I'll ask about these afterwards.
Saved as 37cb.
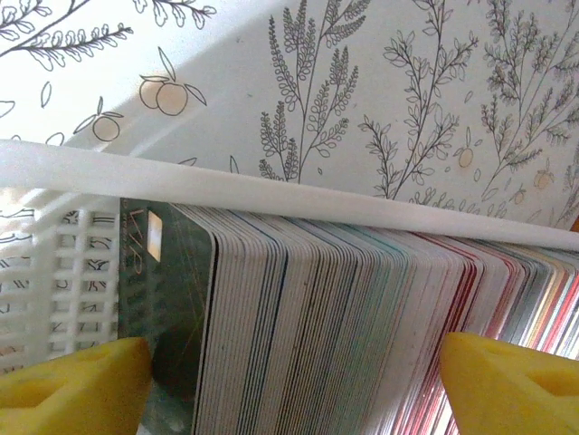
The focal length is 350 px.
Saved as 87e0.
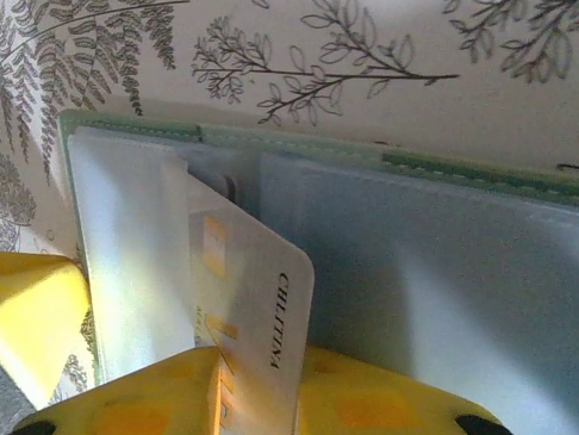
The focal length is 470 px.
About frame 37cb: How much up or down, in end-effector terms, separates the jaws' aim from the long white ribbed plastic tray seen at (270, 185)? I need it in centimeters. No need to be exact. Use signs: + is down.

-4

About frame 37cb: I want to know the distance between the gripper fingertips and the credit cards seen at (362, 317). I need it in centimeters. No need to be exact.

2

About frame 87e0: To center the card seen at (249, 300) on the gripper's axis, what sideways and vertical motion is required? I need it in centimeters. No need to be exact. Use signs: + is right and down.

[0, -2]

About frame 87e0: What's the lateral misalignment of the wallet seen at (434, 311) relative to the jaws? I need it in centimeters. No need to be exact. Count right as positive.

3

